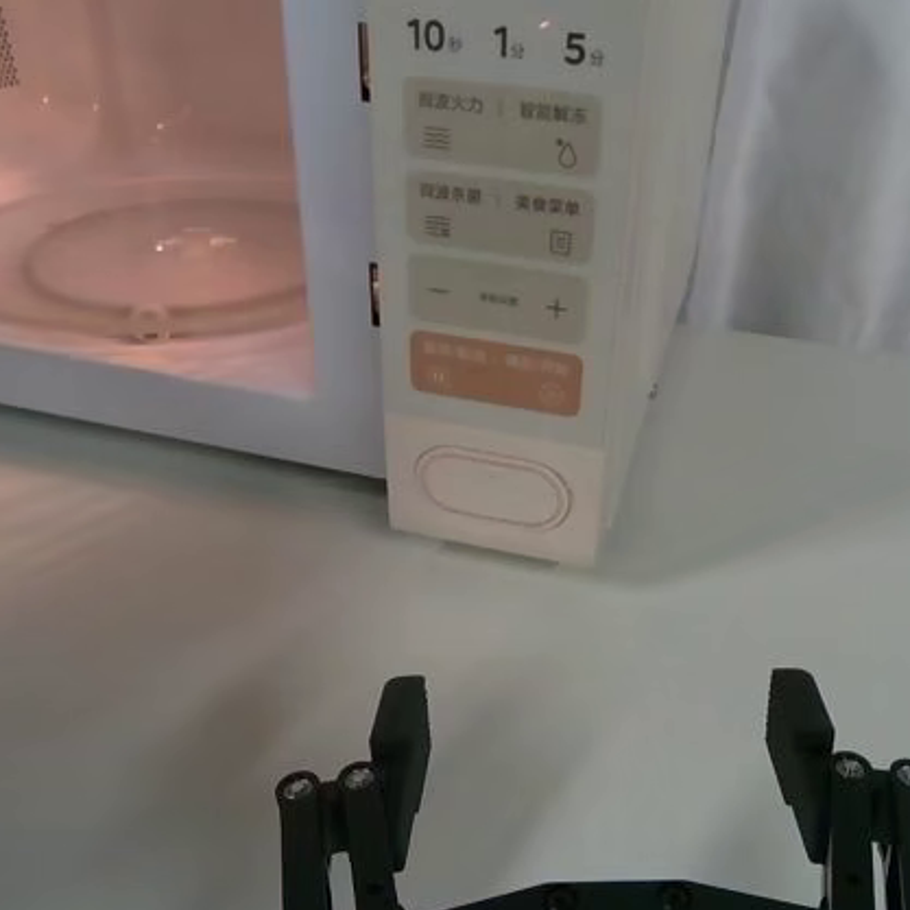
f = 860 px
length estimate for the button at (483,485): 5.8 centimetres
